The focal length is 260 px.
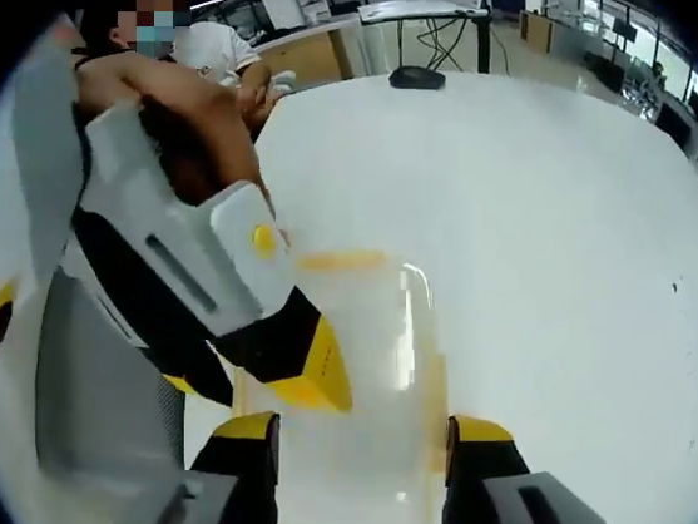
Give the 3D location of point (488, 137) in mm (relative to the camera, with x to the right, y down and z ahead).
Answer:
(182, -172, 291)

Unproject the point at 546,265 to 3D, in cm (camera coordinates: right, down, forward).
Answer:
(18.2, -0.2, 19.4)

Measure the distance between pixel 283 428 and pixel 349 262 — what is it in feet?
0.511

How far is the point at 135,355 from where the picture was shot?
0.200m

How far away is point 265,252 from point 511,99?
501 mm

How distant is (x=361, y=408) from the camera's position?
0.176 m

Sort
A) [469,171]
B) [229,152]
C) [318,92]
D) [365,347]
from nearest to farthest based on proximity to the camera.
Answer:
[229,152] < [365,347] < [469,171] < [318,92]

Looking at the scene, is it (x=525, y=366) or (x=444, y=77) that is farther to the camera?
(x=444, y=77)

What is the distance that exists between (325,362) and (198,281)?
0.048 meters

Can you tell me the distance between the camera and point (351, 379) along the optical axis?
18.9 cm

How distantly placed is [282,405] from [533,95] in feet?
2.028

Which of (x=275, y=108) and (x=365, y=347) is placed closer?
(x=365, y=347)

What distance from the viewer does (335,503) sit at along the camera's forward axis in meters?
0.139

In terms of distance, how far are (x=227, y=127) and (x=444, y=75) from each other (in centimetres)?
48.1

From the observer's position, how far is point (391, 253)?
0.772 ft

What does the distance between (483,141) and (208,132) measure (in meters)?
0.335

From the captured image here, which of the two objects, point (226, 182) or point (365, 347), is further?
point (365, 347)

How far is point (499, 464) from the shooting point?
53 mm

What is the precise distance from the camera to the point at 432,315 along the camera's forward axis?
0.655 feet

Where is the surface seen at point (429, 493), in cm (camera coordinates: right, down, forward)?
(5.8, 16.7, 13.1)

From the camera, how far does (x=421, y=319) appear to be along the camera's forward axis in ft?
0.658

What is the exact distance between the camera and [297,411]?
184 mm

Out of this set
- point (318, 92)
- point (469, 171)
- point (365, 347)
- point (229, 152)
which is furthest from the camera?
point (318, 92)
